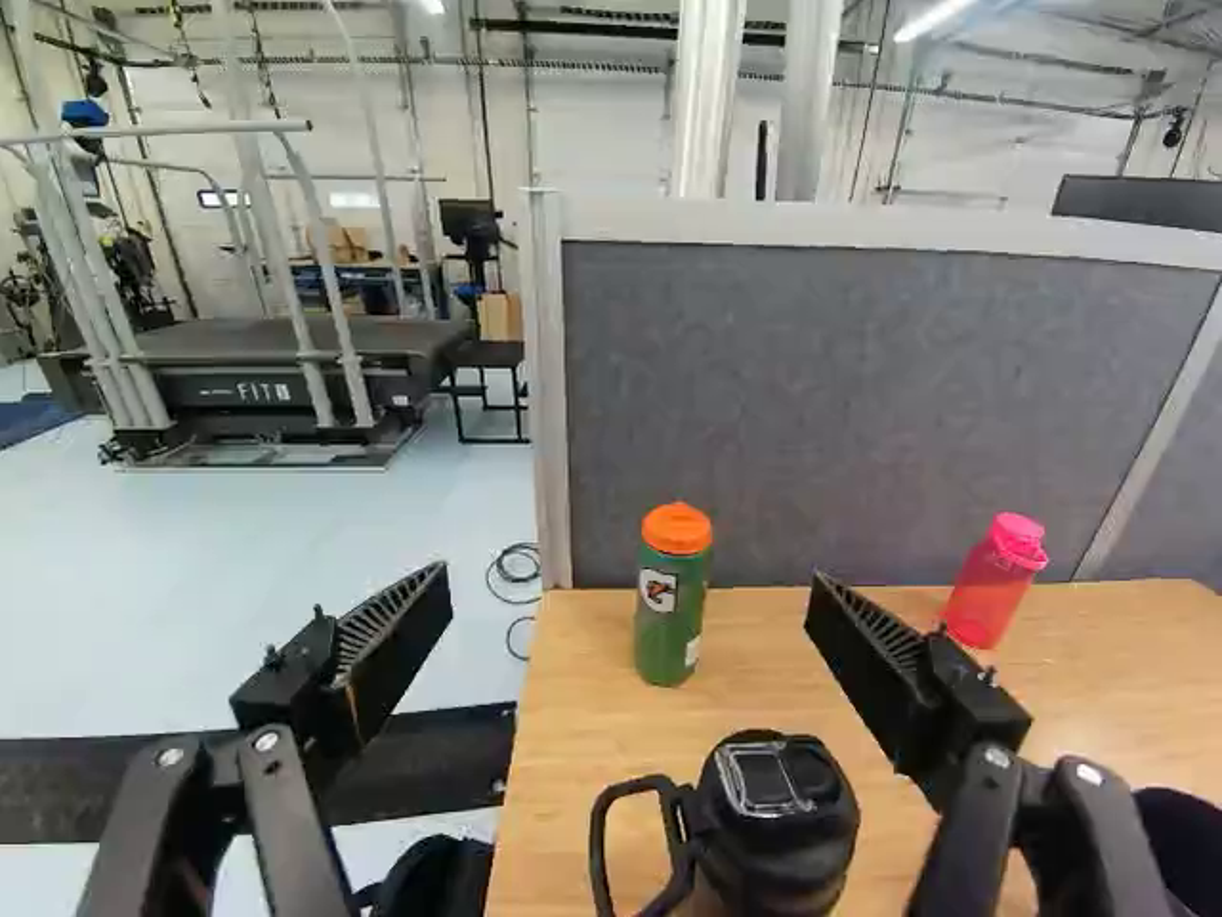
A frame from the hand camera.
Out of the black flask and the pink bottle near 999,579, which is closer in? The black flask.
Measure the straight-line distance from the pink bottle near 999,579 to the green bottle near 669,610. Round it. 40 centimetres.
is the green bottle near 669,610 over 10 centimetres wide No.
